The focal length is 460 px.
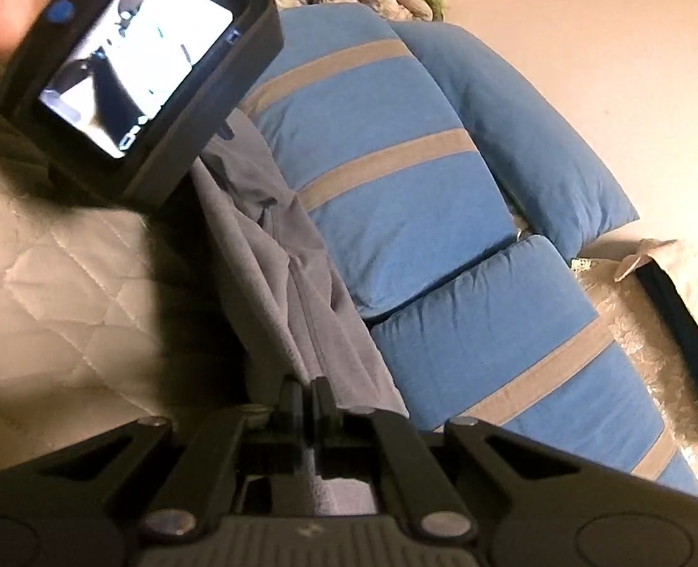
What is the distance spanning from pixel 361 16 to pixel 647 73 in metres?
0.725

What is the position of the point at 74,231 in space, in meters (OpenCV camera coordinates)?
(-0.127, -0.024, 0.192)

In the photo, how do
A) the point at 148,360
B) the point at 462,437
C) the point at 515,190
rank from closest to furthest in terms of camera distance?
the point at 462,437 < the point at 148,360 < the point at 515,190

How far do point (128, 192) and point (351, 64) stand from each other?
2.278 feet

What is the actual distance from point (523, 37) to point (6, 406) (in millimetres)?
1259

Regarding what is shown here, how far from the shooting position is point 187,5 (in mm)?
117

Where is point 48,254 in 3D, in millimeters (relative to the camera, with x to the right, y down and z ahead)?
(-126, -12, 170)

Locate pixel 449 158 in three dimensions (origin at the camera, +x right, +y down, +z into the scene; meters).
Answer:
(0.160, -0.194, 0.712)

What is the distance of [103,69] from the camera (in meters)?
0.115

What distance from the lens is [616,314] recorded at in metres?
0.709

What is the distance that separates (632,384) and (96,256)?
2.240 feet

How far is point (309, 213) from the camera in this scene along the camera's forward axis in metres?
0.683

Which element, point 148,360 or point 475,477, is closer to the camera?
point 475,477

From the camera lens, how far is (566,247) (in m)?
0.746

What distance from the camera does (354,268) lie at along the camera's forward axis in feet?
2.139

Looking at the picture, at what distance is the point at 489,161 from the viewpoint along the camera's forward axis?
81.0 cm

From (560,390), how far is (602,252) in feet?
1.222

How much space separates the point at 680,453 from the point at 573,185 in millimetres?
491

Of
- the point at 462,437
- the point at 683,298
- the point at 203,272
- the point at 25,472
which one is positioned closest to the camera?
the point at 25,472

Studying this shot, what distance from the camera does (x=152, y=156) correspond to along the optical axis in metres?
0.129

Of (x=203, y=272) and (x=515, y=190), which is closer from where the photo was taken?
(x=203, y=272)

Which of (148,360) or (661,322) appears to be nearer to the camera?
(148,360)

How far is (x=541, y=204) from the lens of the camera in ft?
2.495
